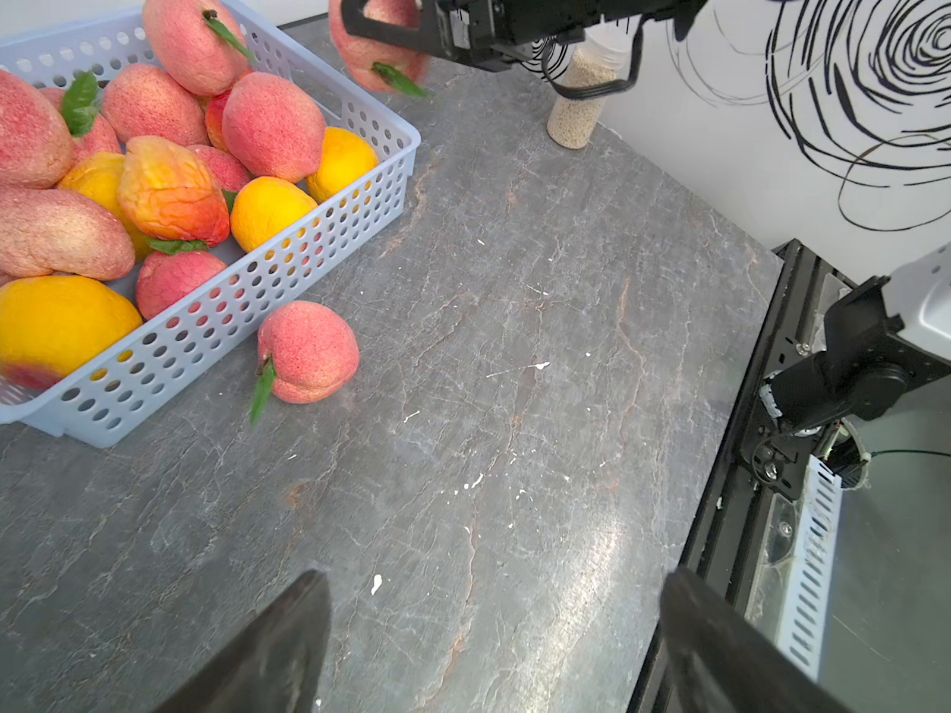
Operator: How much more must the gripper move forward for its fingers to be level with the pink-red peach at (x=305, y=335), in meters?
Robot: 0.194 meters forward.
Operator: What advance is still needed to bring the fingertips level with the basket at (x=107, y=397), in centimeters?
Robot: That'd be 14.1 centimeters.
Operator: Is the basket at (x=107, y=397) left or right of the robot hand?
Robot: Easy: left.
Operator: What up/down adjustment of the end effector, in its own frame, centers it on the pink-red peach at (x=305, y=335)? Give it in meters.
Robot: It's 0.024 meters down in the gripper's frame.
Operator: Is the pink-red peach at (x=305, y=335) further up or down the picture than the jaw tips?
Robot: The pink-red peach at (x=305, y=335) is further up in the picture.
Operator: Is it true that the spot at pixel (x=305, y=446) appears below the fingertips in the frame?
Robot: No.
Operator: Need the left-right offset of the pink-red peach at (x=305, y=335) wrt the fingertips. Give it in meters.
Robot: Probably 0.132 meters left.
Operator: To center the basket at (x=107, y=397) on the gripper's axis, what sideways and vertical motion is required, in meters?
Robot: Move the gripper 0.230 meters left and 0.038 meters down.
